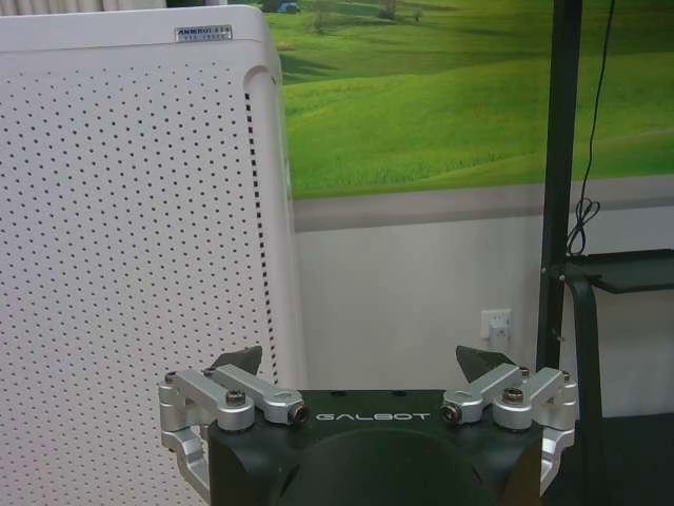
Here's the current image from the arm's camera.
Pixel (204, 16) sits 0.498 m from the camera.
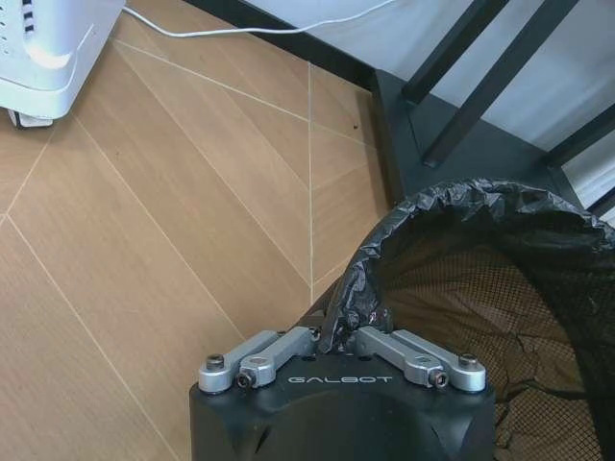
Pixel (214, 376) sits 0.139 m from the camera.
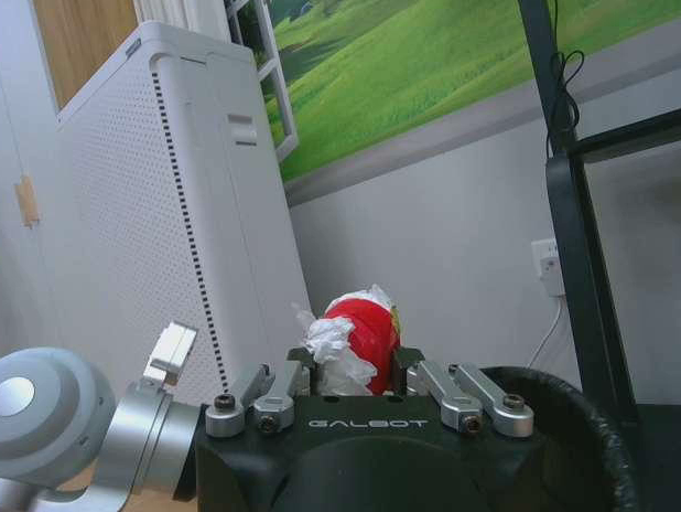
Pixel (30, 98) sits 1.335 m from the camera.
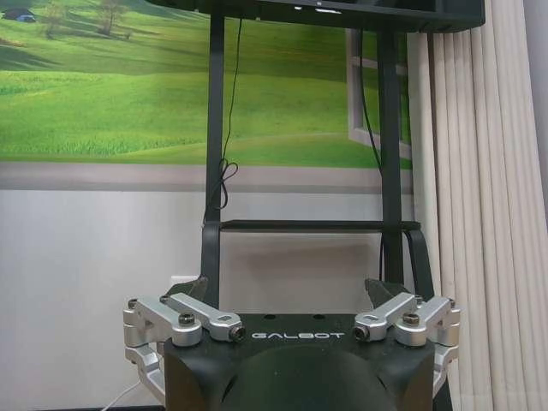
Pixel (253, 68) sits 1.077 m from the camera.
